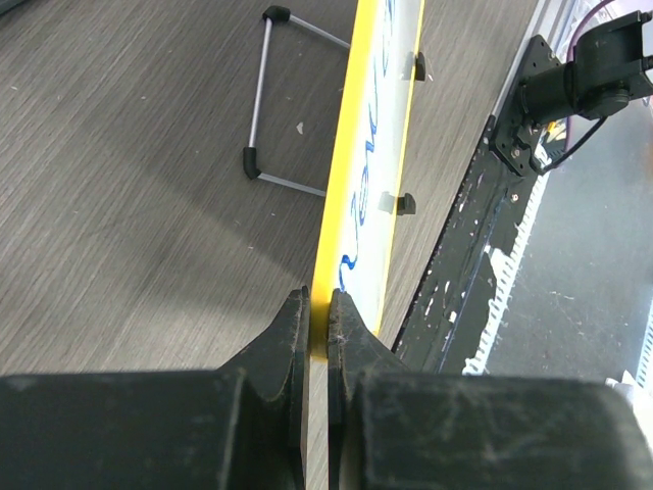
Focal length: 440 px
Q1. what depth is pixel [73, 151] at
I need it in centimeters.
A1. Roughly 29.4 centimeters

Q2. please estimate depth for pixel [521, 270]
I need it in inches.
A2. Roughly 21.5 inches

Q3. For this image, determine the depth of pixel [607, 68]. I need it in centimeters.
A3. Roughly 44.9 centimeters

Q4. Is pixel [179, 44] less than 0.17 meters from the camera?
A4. No

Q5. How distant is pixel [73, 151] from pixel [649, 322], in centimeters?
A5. Roughly 83.8 centimeters

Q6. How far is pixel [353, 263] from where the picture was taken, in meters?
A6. Roughly 0.166 meters

